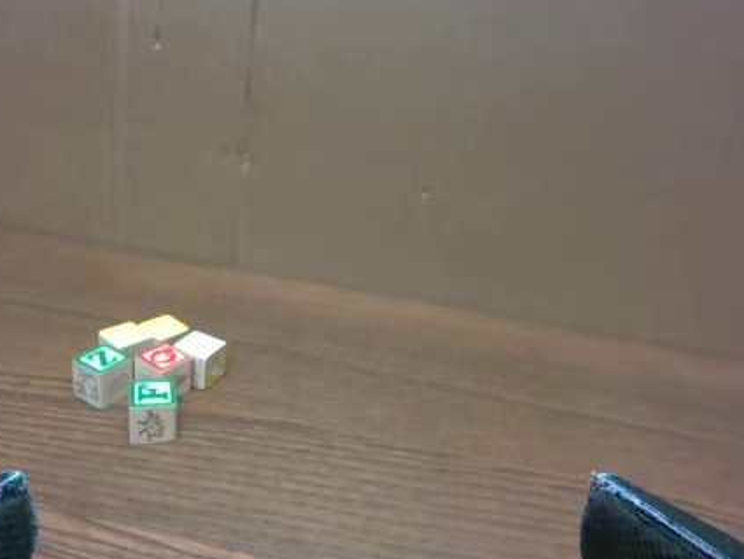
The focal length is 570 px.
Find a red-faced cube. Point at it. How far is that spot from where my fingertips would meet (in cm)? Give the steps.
Where the fingertips would meet: at (303, 504), depth ≈ 9.5 cm
Red-faced cube: at (163, 361), depth ≈ 40.9 cm
Forward = object depth − fingertip depth = 40.9 − 9.5 = 31.4 cm
Right of the fingertips ≈ -10.1 cm
Down from the fingertips ≈ 1.3 cm
Straight-line distance = √(forward² + right² + down²) = √(31.4² + (-10.1)² + 1.3²) = 33.0 cm
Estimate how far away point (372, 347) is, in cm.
52.6
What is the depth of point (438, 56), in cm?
53.7
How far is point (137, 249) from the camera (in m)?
0.673
